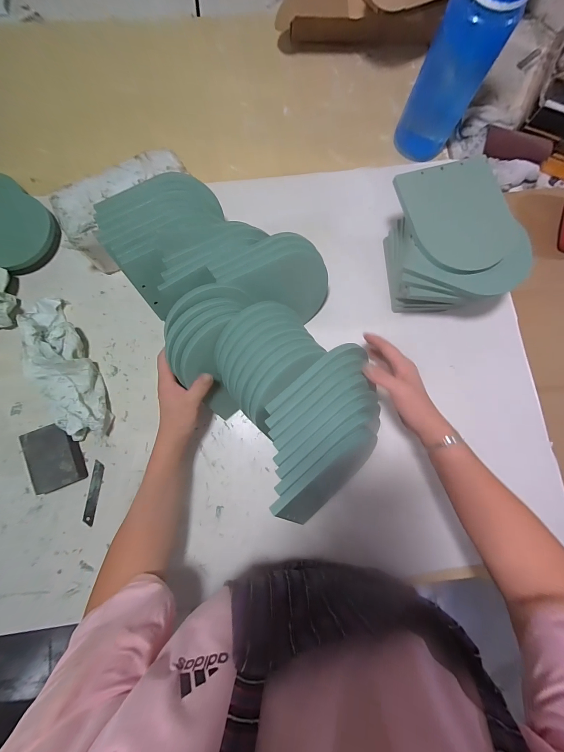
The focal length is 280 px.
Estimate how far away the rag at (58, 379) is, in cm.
45.2
